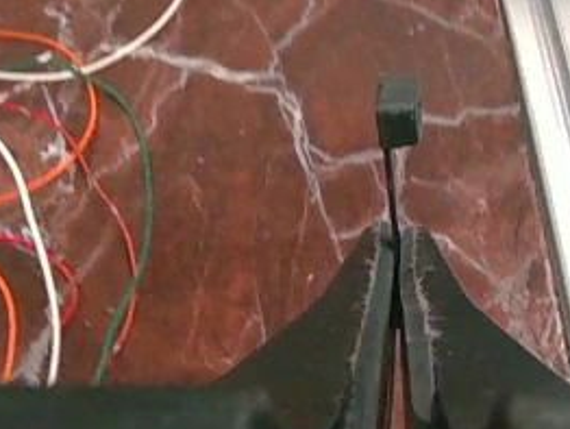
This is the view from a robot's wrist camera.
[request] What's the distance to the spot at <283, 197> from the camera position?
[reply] ~30.5 cm.
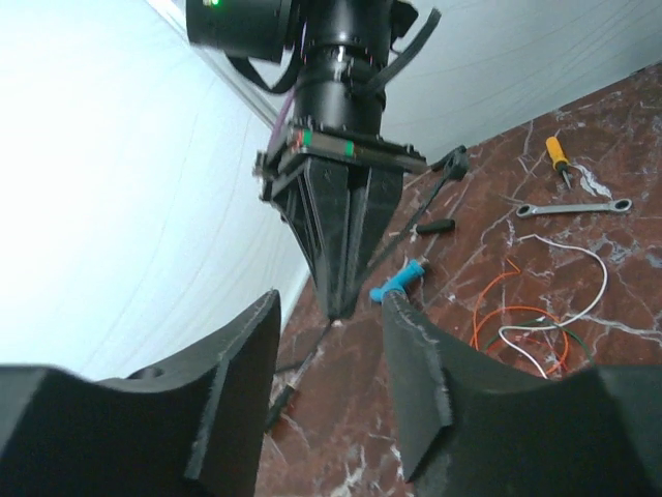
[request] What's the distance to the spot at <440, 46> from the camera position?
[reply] ~70.3 cm.
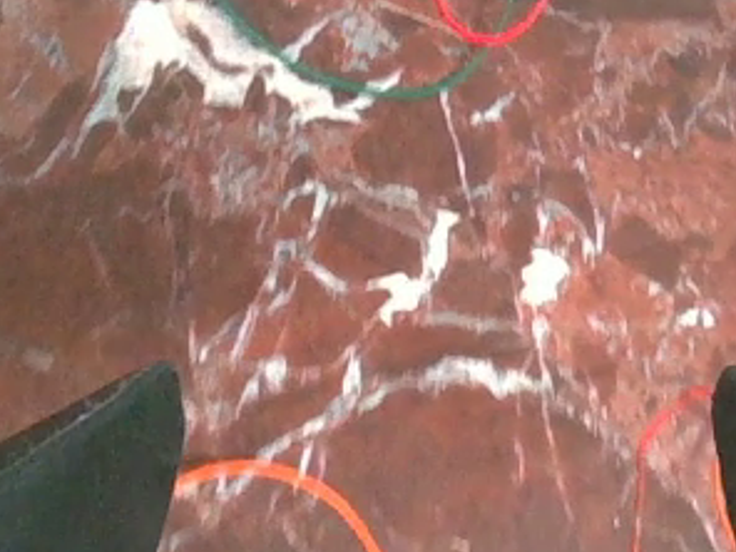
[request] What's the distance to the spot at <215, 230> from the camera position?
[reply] ~26.5 cm.
